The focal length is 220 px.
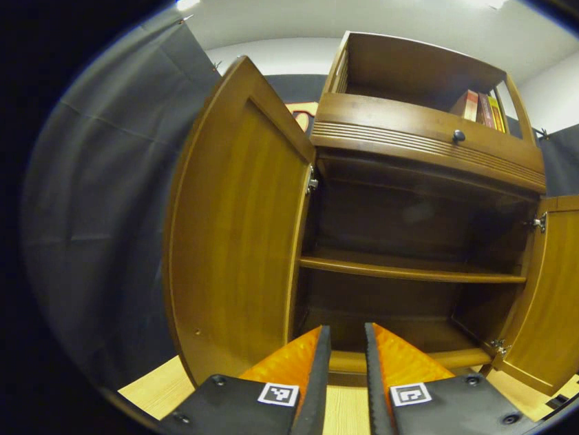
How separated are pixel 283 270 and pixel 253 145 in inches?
8.63

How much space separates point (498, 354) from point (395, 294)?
1.437 feet

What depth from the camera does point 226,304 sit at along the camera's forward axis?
0.607 ft

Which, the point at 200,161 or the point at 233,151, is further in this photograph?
the point at 233,151

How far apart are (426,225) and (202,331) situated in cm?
72.9

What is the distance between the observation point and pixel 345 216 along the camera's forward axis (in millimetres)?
707

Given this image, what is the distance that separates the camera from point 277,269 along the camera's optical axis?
0.31 meters

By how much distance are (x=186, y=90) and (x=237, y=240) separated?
1.00 m

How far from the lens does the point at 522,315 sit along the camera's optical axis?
0.23 m

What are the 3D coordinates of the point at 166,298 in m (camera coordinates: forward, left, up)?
(0.119, 0.084, -0.056)

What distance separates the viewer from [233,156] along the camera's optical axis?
0.17 metres

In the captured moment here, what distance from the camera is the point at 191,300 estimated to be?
0.14 metres

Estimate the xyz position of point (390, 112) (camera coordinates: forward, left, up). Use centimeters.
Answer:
(35.5, -18.2, 23.9)

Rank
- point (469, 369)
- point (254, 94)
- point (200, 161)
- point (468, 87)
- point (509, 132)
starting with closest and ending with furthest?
point (200, 161), point (254, 94), point (469, 369), point (509, 132), point (468, 87)

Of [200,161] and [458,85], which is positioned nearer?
[200,161]

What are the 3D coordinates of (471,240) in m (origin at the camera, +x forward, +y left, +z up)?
(0.583, -0.637, -0.089)

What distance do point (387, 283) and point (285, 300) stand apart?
1.556 ft

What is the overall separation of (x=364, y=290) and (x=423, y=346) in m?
0.30

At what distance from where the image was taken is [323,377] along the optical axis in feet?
0.24

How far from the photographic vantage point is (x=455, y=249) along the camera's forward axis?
0.60 meters

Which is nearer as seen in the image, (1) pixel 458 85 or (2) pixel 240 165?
(2) pixel 240 165

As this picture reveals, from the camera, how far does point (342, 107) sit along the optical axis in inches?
14.96

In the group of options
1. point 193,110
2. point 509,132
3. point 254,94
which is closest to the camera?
point 254,94
